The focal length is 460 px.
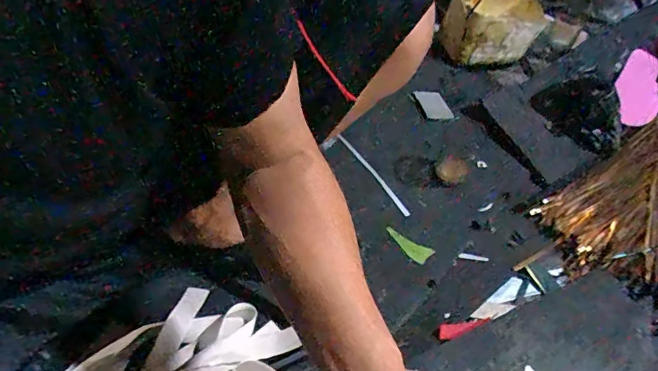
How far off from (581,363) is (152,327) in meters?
0.53

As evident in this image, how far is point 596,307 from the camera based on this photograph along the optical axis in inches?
23.83

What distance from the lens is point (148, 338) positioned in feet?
1.79

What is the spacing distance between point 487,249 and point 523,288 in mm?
76

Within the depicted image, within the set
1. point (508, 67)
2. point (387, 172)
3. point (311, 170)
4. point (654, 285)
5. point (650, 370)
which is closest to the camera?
point (311, 170)

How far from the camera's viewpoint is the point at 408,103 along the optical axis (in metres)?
0.83

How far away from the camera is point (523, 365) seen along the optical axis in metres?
0.55

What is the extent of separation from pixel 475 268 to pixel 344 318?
39.6 cm

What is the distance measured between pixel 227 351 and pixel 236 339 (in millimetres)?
16

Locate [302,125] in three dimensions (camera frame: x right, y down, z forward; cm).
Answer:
(-2.0, -4.7, 36.5)

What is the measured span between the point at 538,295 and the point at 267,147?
0.48 m

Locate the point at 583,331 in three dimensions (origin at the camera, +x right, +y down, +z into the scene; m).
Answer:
(0.344, 0.197, 0.587)

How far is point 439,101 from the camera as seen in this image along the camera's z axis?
0.87m

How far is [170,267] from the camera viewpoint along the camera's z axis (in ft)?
2.02

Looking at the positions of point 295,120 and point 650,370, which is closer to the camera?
point 295,120

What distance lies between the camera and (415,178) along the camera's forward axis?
0.78 m

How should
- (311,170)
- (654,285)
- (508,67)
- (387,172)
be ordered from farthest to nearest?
(508,67)
(387,172)
(654,285)
(311,170)

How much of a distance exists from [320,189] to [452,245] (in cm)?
38.6

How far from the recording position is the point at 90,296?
22.56 inches

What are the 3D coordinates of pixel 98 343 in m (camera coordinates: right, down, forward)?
(-0.265, 0.183, 0.555)

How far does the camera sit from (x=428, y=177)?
77.4 centimetres

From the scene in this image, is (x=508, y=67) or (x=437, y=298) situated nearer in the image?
(x=437, y=298)
